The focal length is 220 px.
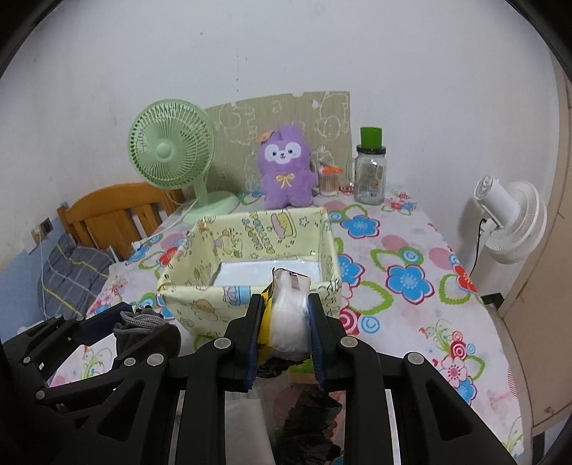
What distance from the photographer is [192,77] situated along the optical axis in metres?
0.47

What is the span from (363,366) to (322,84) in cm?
62.2

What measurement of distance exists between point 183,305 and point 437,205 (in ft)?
2.55

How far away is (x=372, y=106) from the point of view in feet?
1.58

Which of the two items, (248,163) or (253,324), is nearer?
(253,324)

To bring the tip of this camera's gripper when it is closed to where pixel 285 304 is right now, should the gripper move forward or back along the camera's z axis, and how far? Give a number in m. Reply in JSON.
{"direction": "back", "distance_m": 0.022}

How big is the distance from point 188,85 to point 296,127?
14.03 inches

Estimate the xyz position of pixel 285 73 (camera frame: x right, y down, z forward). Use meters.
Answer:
(0.004, -0.457, 0.458)

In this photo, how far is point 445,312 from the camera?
237 millimetres

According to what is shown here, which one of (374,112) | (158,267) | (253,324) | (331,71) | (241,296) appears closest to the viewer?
(253,324)

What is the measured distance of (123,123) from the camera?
543mm

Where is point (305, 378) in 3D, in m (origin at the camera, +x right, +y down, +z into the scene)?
(0.021, 0.133, 0.191)

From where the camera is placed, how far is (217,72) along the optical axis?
0.46 metres

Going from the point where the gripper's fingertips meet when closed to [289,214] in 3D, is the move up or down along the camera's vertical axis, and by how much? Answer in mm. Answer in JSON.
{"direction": "up", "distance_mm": 80}

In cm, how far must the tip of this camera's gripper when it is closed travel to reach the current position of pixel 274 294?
1.9

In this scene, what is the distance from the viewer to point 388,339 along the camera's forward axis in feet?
0.75

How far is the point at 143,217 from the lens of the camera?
28.94 inches

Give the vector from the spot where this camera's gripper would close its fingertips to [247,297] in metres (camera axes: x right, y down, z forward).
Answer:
(-0.035, 0.012, 0.069)

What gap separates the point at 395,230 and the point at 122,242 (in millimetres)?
1072

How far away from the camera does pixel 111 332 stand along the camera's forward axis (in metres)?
0.12

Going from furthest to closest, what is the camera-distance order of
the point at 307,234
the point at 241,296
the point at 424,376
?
the point at 307,234 > the point at 241,296 > the point at 424,376

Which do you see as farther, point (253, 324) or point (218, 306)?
point (218, 306)

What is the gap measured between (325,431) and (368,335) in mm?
136

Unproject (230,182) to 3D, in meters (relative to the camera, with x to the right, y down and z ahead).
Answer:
(-0.171, -0.199, 0.664)

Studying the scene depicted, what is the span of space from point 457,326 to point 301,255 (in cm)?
26.4

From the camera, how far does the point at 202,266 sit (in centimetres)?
31.0
